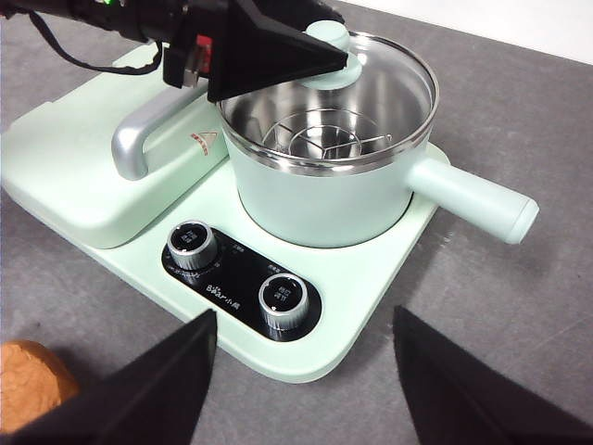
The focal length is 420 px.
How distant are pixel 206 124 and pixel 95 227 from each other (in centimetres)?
12.5

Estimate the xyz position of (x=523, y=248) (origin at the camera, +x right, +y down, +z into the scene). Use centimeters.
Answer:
(20.0, 2.5, 38.5)

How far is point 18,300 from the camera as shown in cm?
36.6

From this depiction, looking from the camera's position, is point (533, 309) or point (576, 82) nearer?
point (533, 309)

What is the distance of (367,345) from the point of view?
1.090ft

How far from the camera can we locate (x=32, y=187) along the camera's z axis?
0.330m

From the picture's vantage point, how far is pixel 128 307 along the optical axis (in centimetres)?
35.9

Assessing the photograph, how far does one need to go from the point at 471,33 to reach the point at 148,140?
1.709 feet

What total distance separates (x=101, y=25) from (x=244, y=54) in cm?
9.0

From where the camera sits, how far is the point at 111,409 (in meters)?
0.073

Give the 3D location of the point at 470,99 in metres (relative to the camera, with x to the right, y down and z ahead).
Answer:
(0.208, -0.152, 0.525)

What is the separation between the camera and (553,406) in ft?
0.241

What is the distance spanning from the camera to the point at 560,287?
1.176ft

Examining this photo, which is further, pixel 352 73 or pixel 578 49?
pixel 578 49

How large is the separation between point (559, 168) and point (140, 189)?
1.369 ft

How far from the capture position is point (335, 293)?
300 mm

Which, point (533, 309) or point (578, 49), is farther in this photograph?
point (578, 49)

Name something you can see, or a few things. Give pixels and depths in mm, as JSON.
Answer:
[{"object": "steel rack", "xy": [324, 139], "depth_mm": 363}]
